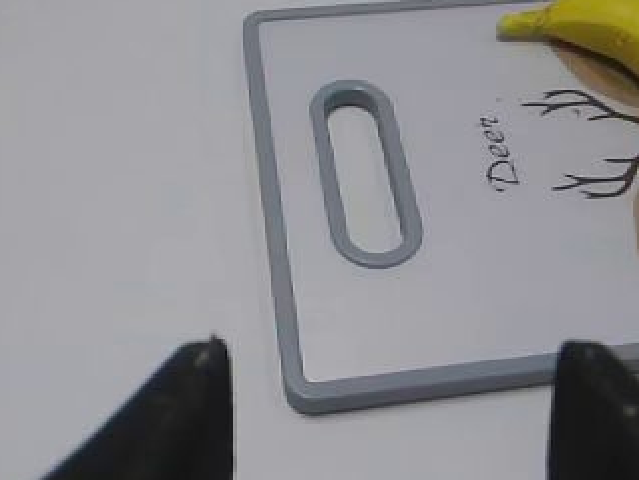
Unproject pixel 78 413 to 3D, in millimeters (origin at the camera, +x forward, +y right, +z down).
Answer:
(379, -89, 64)

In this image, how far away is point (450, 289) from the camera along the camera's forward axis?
1.326ft

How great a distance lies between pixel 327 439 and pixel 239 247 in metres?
0.09

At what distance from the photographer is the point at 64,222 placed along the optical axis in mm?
432

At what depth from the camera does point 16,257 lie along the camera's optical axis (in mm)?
421

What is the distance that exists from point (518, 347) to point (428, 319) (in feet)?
0.12

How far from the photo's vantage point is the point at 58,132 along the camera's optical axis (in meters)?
0.46

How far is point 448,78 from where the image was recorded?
0.48m

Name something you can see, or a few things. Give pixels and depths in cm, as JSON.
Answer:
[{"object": "board", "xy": [279, 208], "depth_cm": 43.0}, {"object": "slot handle", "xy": [365, 166], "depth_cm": 44.8}]

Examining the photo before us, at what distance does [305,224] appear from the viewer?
42.5 centimetres

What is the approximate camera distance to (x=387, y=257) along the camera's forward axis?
16.27 inches

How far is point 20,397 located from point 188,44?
0.20 meters

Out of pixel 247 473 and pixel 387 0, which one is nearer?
pixel 247 473

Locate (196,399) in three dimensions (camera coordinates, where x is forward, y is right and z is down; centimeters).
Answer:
(10.3, -1.3, 1.6)

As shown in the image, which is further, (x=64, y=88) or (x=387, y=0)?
(x=387, y=0)

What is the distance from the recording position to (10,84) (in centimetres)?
48.1

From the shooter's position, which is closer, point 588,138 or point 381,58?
point 588,138
